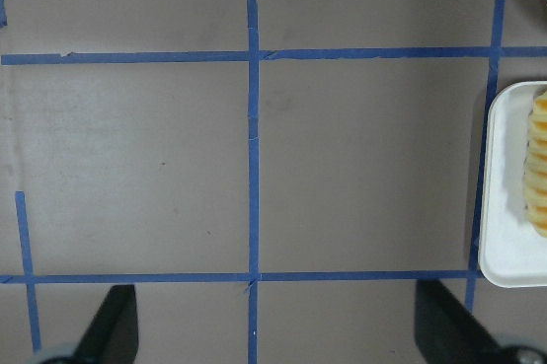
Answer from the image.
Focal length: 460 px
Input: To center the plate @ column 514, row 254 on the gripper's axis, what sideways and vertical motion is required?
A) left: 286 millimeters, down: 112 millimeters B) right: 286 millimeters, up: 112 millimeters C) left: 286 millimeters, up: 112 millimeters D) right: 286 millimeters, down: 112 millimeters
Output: D
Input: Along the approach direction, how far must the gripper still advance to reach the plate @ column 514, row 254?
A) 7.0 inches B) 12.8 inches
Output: B
